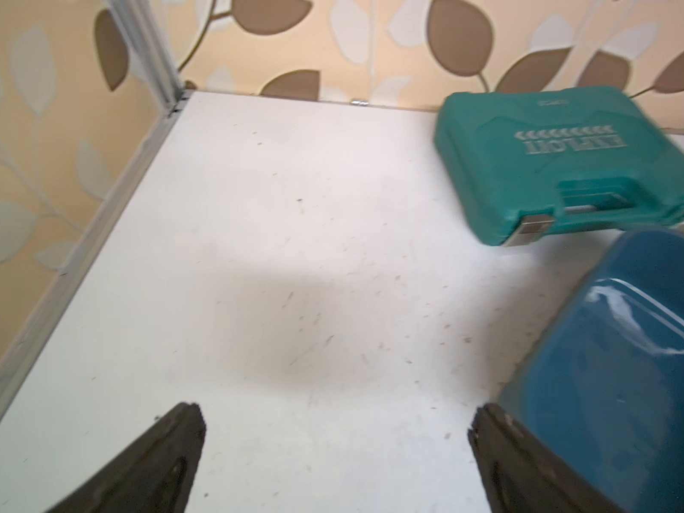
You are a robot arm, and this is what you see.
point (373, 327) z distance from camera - 27 centimeters
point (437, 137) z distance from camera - 39 centimeters
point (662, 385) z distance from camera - 25 centimeters
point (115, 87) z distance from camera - 36 centimeters
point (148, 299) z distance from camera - 28 centimeters
